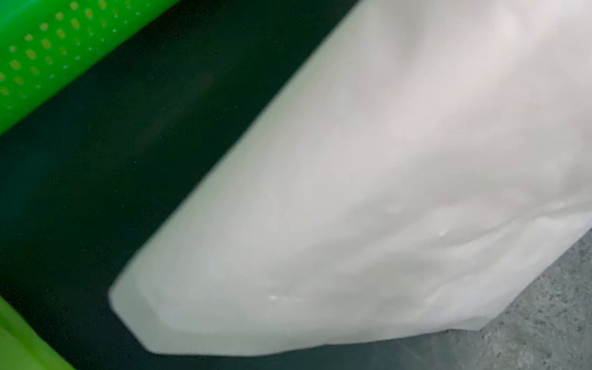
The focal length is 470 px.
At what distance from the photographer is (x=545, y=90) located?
0.291ft

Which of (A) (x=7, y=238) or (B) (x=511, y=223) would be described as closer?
(B) (x=511, y=223)

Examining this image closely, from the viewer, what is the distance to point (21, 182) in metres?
0.281

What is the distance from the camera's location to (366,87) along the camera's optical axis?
0.094 metres

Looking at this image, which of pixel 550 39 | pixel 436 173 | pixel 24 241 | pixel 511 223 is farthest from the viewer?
pixel 24 241

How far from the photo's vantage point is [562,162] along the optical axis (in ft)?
0.368

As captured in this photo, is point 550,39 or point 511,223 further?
point 511,223

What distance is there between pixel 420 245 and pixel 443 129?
0.041 m

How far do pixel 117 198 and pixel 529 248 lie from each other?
213 millimetres

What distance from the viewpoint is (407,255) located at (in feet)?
0.412

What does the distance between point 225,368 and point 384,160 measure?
0.188 m

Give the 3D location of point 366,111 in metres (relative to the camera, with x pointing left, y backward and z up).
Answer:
(-0.015, -0.094, 0.014)

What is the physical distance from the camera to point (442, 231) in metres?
0.121

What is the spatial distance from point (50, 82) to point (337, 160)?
8.41 inches

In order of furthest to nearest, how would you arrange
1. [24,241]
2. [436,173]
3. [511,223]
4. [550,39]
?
[24,241]
[511,223]
[436,173]
[550,39]

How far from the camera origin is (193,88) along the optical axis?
11.60 inches

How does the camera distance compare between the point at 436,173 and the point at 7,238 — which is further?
the point at 7,238

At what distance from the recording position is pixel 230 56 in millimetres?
300

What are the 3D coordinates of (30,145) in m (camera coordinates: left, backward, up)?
(0.131, -0.286, 0.020)

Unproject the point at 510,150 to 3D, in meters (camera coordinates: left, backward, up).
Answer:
(-0.050, -0.102, 0.008)

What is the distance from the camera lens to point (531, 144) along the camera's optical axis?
0.102 m

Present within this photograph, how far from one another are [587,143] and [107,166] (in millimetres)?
244

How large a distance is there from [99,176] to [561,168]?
0.238m
